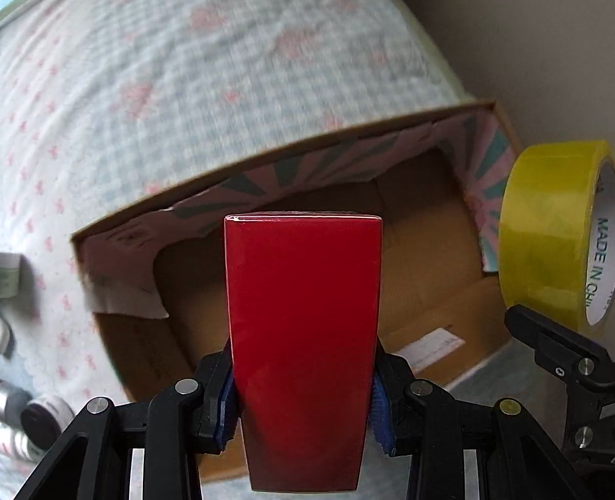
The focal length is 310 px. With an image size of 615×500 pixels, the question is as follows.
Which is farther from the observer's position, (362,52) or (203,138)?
(362,52)

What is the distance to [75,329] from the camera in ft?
0.74

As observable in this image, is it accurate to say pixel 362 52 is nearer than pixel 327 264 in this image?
No

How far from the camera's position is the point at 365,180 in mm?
262

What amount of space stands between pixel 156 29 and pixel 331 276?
13.89 inches

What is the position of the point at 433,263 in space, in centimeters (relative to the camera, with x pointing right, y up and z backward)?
(11.9, -1.3, -27.2)

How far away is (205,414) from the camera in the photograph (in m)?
0.07

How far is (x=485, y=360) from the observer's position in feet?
0.57

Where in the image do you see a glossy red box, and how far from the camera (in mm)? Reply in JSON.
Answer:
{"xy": [302, 336], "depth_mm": 79}

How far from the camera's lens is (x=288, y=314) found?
79 millimetres

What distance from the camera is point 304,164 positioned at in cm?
18.7

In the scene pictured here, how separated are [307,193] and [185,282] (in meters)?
0.12

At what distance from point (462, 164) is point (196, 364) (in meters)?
0.30

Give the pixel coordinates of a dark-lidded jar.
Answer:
(43, 418)

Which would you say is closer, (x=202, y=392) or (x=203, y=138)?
(x=202, y=392)

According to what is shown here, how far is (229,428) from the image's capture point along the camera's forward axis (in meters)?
0.07

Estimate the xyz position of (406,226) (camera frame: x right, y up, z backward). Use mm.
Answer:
(90, 21, -271)

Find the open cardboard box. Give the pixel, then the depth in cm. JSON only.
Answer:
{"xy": [434, 291], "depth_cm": 27.0}

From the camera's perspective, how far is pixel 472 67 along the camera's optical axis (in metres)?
0.43

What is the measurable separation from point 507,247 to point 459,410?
0.09m

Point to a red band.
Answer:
[3,396]
